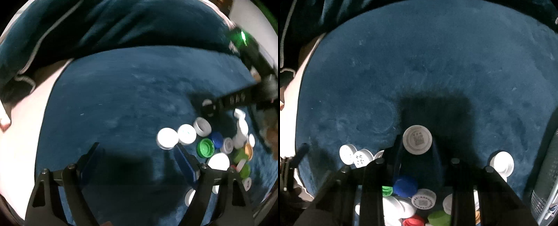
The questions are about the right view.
camera range to pixel column 490, row 184 = 54 mm
the dark code at column 417, row 139 observed depth = 121 mm
camera-to-pixel column 498, row 140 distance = 133 mm
